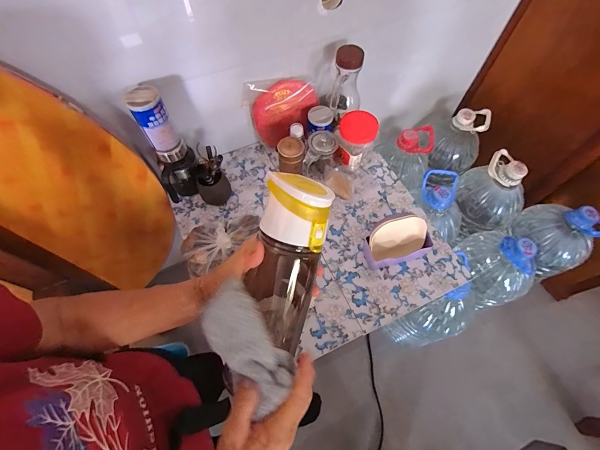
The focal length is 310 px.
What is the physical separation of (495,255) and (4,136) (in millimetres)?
1199

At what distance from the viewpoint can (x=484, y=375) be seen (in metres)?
1.40

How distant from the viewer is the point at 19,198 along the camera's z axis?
68.3 cm

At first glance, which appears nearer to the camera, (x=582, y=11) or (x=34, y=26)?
(x=34, y=26)

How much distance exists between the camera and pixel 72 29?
0.55 meters

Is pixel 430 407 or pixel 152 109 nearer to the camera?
pixel 152 109

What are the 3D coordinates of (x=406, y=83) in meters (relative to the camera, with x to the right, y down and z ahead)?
(0.347, -0.460, 1.019)

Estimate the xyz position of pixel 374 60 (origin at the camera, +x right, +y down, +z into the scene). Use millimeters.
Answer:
(221, -489, 931)

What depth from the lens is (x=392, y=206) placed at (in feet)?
2.72

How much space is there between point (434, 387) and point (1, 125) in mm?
1554

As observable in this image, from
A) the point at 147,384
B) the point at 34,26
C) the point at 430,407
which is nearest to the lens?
the point at 147,384

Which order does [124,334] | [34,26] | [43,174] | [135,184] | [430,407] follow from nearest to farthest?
1. [124,334]
2. [34,26]
3. [43,174]
4. [135,184]
5. [430,407]

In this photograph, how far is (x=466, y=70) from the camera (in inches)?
42.18

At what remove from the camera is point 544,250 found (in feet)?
3.25

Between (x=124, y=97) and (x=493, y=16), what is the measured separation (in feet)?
3.34

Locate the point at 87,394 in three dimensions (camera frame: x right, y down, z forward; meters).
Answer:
(-0.186, 0.147, 0.273)

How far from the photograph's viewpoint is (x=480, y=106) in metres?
1.14

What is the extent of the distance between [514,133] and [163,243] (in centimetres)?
122.6

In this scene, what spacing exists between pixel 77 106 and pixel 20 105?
0.286ft

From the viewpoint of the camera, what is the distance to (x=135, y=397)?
333mm

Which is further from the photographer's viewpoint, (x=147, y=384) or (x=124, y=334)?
(x=147, y=384)

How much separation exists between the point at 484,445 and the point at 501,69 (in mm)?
1239

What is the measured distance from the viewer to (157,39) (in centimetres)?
62.8
